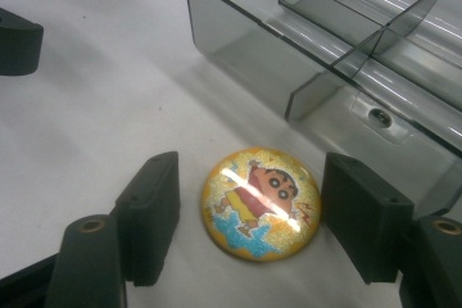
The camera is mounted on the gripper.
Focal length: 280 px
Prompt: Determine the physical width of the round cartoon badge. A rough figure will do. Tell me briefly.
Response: Looks like 0.04 m.

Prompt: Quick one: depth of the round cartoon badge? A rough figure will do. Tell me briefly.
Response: Around 0.10 m.

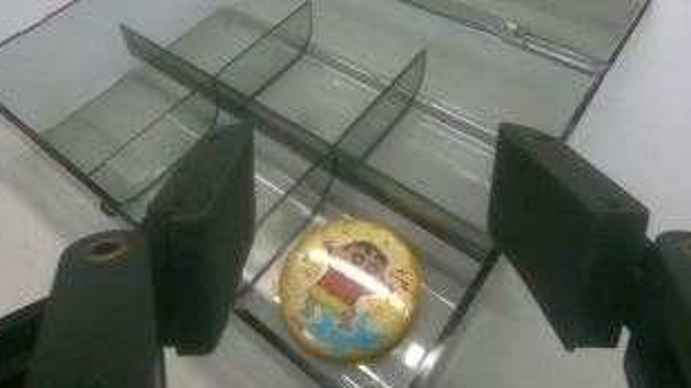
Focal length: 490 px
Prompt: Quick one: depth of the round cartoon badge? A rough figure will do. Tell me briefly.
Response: Around 0.15 m.

